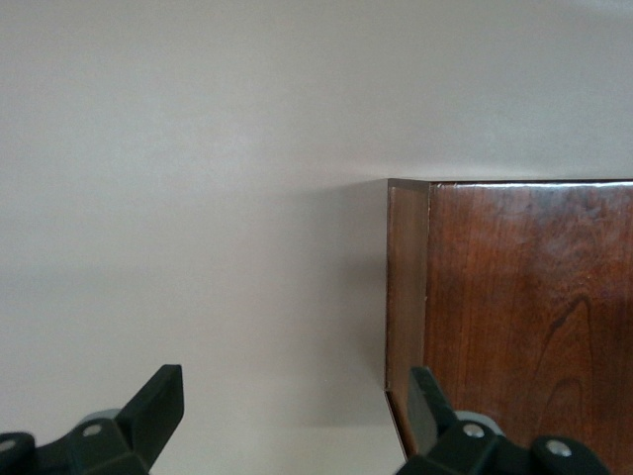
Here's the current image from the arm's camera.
(1) Need depth of the spot at pixel (30,202) from the camera. In inches, please.
Solution: 22.3 inches
(2) Now find how far the spot at pixel (30,202) is from the spot at pixel (163,237). In inches, please.
Solution: 8.0 inches
(3) Say the depth of the spot at pixel (39,141). In inches, please.
Solution: 21.7 inches
(4) How far back from the lens is the spot at pixel (551,310)? In inches, please.
Solution: 15.1 inches
(5) How long would a straight line from the spot at pixel (39,141) to the spot at pixel (551,310) be? In inches, please.
Solution: 27.5 inches
(6) How far is the spot at pixel (258,47) from where the picture was taken? In inches, please.
Solution: 21.0 inches
